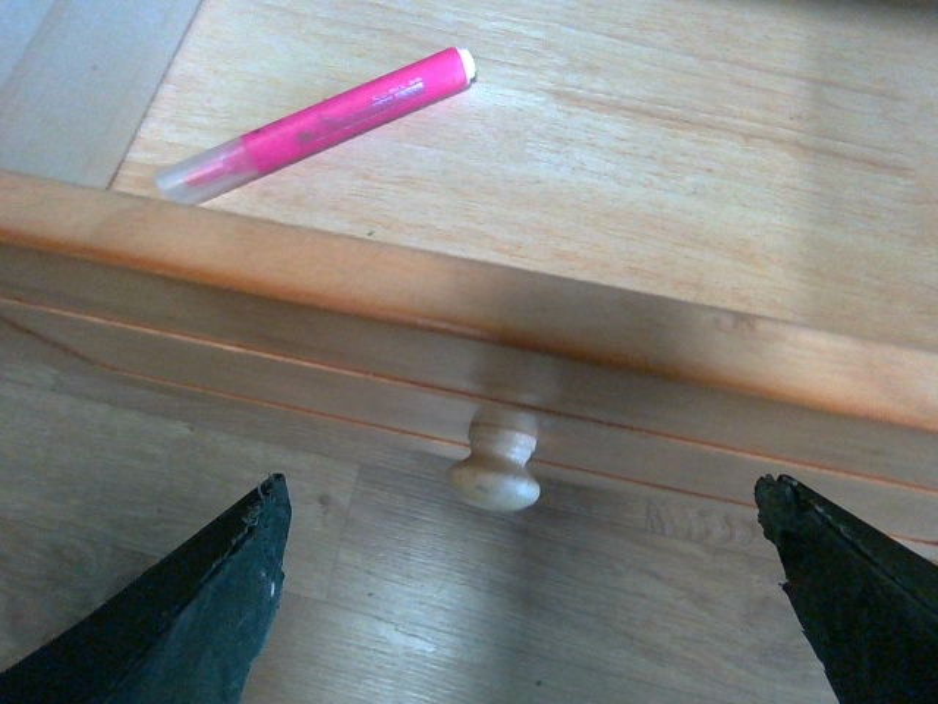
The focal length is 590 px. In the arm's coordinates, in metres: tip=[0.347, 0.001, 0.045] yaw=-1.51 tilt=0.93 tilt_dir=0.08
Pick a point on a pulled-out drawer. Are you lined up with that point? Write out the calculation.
Pulled-out drawer: at (616, 336)
Going straight down, the gripper lands at: (487, 583)
Offset right in the image ≈ 0.014 m
Offset up in the image ≈ 0.019 m
Image right, in the arm's axes = (cos(yaw), sin(yaw)) = (cos(-1.51), sin(-1.51)) = (0.061, -0.998)
Image up, in the arm's axes = (-sin(yaw), cos(yaw)) = (0.998, 0.061)
Move = offset right × image right + offset up × image up = 0.014 × (0.061, -0.998) + 0.019 × (0.998, 0.061) = (0.020, -0.013) m
Goal = tip + move = (0.347, 0.001) + (0.020, -0.013) = (0.367, -0.012) m
Distance to move = √(0.020² + (-0.013)²) = 0.024 m
Lined up (within 0.02 m)? 0.024 ≥ 0.02, so no
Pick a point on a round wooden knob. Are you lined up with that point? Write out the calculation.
Round wooden knob: at (496, 462)
Going straight down, the gripper lands at: (487, 583)
Offset right in the image ≈ -0.002 m
Offset up in the image ≈ 0.014 m
Image right, in the arm's axes = (cos(yaw), sin(yaw)) = (cos(-1.51), sin(-1.51)) = (0.061, -0.998)
Image up, in the arm's axes = (-sin(yaw), cos(yaw)) = (0.998, 0.061)
Move = offset right × image right + offset up × image up = -0.002 × (0.061, -0.998) + 0.014 × (0.998, 0.061) = (0.014, 0.003) m
Goal = tip + move = (0.347, 0.001) + (0.014, 0.003) = (0.361, 0.004) m
Distance to move = √(0.014² + 0.003²) = 0.014 m
Lined up (within 0.02 m)? 0.014 < 0.02, so yes
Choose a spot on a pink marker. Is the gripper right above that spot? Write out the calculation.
Pink marker: at (315, 123)
Going straight down, the gripper lands at: (487, 583)
Offset right in the image ≈ -0.069 m
Offset up in the image ≈ 0.148 m
Image right, in the arm's axes = (cos(yaw), sin(yaw)) = (cos(-1.51), sin(-1.51)) = (0.061, -0.998)
Image up, in the arm's axes = (-sin(yaw), cos(yaw)) = (0.998, 0.061)
Move = offset right × image right + offset up × image up = -0.069 × (0.061, -0.998) + 0.148 × (0.998, 0.061) = (0.143, 0.078) m
Goal = tip + move = (0.347, 0.001) + (0.143, 0.078) = (0.490, 0.079) m
Distance to move = √(0.143² + 0.078²) = 0.163 m
Lined up (within 0.02 m)? 0.163 ≥ 0.02, so no
